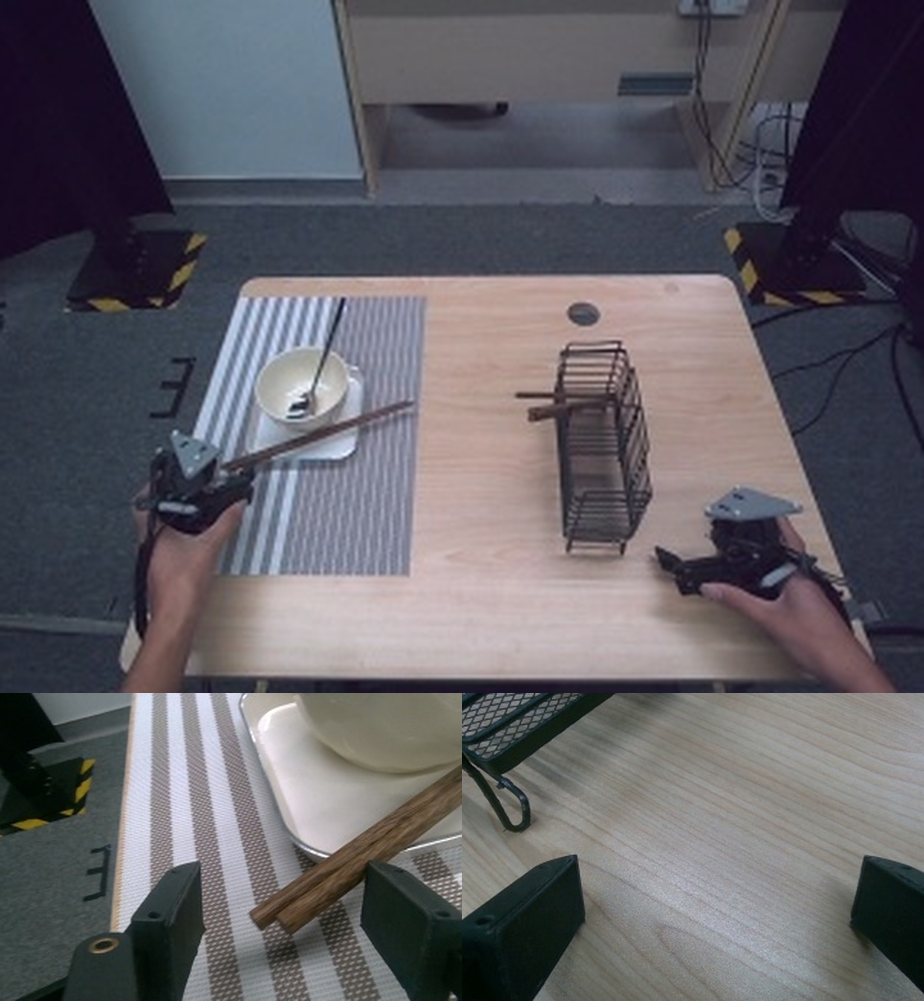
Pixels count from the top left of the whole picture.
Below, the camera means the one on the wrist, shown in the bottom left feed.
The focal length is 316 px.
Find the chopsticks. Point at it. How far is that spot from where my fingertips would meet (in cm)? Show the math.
Where the fingertips would meet: pixel (278, 888), depth ≈ 11.4 cm
Chopsticks: pixel (393, 835), depth ≈ 9.6 cm
Forward = object depth - fingertip depth = 9.6 - 11.4 = -1.8 cm
Right of the fingertips ≈ 3.4 cm
Down from the fingertips ≈ -1.7 cm
Total distance = sqrt(forward^2 + right^2 + down^2) = sqrt((-1.8)^2 + 3.4^2 + (-1.7)^2) = 4.2 cm
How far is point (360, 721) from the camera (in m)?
0.121
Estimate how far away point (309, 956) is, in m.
0.115
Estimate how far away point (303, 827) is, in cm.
14.6
